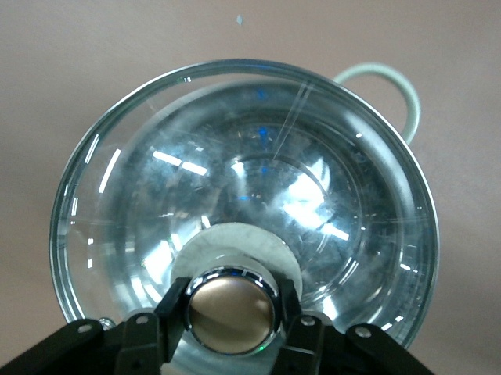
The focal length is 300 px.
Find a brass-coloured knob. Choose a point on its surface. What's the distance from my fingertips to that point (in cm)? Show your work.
Where the fingertips would meet: at (233, 305), depth ≈ 16.4 cm
Brass-coloured knob: at (231, 307), depth ≈ 13.3 cm
Forward = object depth − fingertip depth = 13.3 − 16.4 = -3.1 cm
Right of the fingertips ≈ 0.1 cm
Down from the fingertips ≈ -1.1 cm
Straight-line distance = √(forward² + right² + down²) = √((-3.1)² + 0.1² + (-1.1)²) = 3.3 cm
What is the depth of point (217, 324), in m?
0.132
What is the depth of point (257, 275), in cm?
13.5
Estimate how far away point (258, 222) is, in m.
0.192
